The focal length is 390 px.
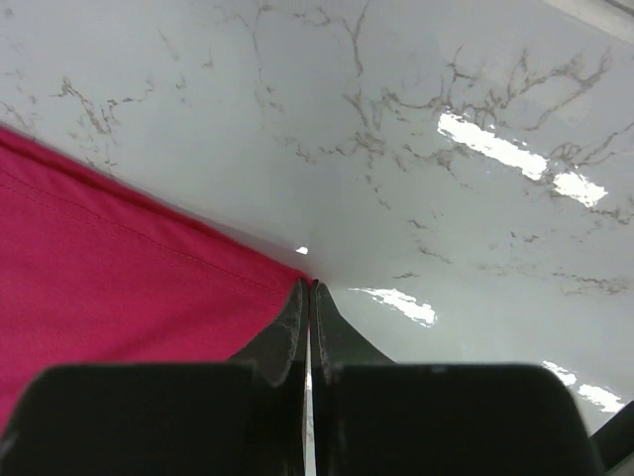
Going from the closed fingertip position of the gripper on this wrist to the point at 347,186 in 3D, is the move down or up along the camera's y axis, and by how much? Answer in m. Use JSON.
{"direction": "up", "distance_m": 0.040}

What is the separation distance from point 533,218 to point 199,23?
13.3 centimetres

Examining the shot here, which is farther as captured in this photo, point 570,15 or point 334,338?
point 570,15

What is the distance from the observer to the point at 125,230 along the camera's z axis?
161 millimetres

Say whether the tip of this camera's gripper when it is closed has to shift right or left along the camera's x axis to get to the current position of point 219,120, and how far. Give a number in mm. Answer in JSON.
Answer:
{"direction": "left", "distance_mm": 33}

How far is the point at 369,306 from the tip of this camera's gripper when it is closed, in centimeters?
2.7

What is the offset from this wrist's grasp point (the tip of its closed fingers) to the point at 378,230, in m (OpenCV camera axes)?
(0.026, -0.024, -0.003)

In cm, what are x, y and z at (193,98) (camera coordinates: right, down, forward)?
(-4.4, -5.1, 13.9)

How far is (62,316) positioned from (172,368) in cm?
18.4

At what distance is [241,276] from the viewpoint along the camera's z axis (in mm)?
159

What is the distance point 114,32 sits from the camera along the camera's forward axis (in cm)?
13.5

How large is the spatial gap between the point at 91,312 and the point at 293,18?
153 mm

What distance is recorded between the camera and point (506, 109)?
123 millimetres

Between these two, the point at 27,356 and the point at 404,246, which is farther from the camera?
the point at 27,356

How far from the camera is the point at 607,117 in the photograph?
0.391 feet

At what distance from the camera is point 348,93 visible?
13.0 cm

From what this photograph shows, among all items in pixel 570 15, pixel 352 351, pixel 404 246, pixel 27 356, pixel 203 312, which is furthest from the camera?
pixel 27 356

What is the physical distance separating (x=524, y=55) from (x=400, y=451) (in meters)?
0.13

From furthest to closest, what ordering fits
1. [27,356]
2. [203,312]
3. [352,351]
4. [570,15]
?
[27,356]
[203,312]
[570,15]
[352,351]

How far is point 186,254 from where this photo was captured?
160 mm

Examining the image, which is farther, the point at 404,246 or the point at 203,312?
the point at 203,312

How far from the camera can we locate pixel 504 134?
4.95 inches

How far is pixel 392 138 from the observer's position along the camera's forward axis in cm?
13.2

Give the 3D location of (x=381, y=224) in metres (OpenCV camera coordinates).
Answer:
(0.025, -0.005, 0.145)

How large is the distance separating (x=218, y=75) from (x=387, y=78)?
0.06 m

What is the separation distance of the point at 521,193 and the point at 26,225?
0.656 feet

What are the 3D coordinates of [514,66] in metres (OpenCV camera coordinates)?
(0.062, -0.053, 0.118)
